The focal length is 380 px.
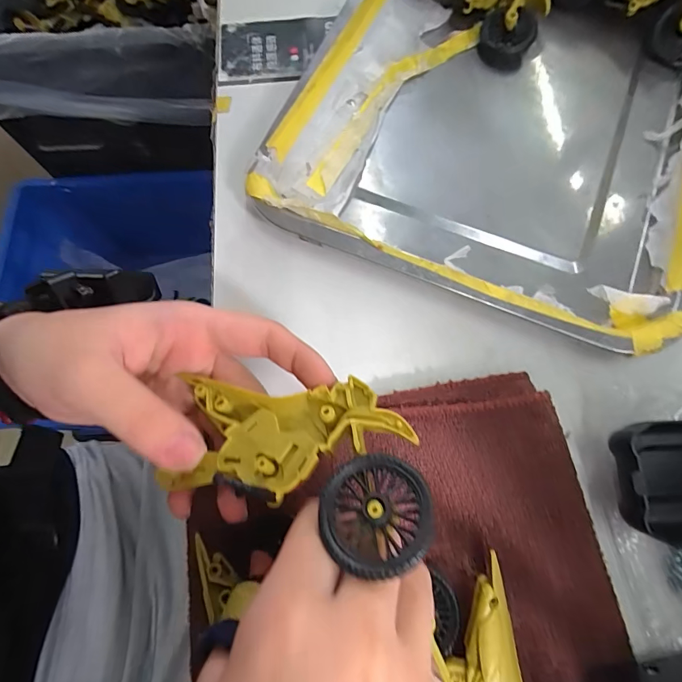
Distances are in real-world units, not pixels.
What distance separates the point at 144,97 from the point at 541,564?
0.618m

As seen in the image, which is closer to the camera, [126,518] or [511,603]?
[511,603]

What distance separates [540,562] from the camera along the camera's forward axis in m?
0.179

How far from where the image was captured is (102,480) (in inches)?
13.20

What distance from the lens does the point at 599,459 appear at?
203 millimetres

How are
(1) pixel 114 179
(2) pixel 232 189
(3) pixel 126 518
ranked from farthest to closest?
(1) pixel 114 179 > (3) pixel 126 518 > (2) pixel 232 189

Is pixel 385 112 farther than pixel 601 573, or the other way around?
pixel 385 112

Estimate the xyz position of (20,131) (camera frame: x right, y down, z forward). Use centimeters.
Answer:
(-44.3, -29.0, 53.0)

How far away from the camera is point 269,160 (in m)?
0.234

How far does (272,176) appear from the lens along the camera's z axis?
0.770 ft

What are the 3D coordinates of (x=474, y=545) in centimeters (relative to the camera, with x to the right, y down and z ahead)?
(6.4, 9.9, 18.5)

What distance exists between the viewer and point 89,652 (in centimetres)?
26.1

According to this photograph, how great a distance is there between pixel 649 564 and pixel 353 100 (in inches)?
12.80

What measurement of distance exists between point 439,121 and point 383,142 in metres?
0.049

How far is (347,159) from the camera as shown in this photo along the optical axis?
0.847ft

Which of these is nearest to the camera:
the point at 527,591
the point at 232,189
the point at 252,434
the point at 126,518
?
the point at 252,434

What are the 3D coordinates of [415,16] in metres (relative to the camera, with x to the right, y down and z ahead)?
(0.057, -0.249, 0.294)

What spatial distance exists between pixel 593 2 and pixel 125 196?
645mm

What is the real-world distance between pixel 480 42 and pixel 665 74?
13.7cm

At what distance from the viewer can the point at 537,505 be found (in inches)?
7.38

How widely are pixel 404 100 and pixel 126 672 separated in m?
0.451

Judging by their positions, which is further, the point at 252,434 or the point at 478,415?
the point at 478,415

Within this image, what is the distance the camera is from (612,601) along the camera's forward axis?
6.88 inches
